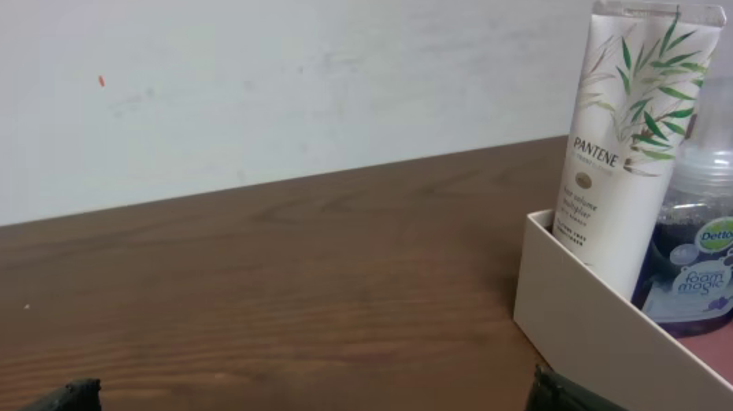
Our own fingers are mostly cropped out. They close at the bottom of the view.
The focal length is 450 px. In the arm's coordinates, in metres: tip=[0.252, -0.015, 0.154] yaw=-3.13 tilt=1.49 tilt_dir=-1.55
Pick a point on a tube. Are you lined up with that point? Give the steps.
Tube: pixel (625, 123)
Going straight down, the gripper lands: below the picture
Gap right in the picture ≈ 0.157 m
Gap up in the picture ≈ 0.149 m
Picture right, in the arm's axes = (cos(yaw), sin(yaw)) = (cos(-3.13), sin(-3.13)) = (-1.000, -0.012)
Picture up, in the arm's axes = (-sin(yaw), cos(yaw)) = (0.012, -1.000)
Move = gap right × picture right + gap up × picture up = 0.157 × (-1.000, -0.012) + 0.149 × (0.012, -1.000) = (-0.155, -0.151) m
Target = tip + move = (0.252, -0.015) + (-0.155, -0.151) = (0.097, -0.166) m
Length of the move = √((-0.155)² + (-0.151)²) = 0.216 m
Lined up (within 0.02 m)? 0.216 ≥ 0.02, so no
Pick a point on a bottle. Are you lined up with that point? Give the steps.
Bottle: pixel (699, 240)
Going straight down, the gripper lands: below the picture
Gap right in the picture ≈ 0.223 m
Gap up in the picture ≈ 0.157 m
Picture right, in the arm's axes = (cos(yaw), sin(yaw)) = (cos(-3.13), sin(-3.13)) = (-1.000, -0.012)
Picture up, in the arm's axes = (-sin(yaw), cos(yaw)) = (0.012, -1.000)
Move = gap right × picture right + gap up × picture up = 0.223 × (-1.000, -0.012) + 0.157 × (0.012, -1.000) = (-0.221, -0.160) m
Target = tip + move = (0.252, -0.015) + (-0.221, -0.160) = (0.031, -0.175) m
Length of the move = √((-0.221)² + (-0.160)²) = 0.273 m
Lined up (within 0.02 m)? 0.273 ≥ 0.02, so no
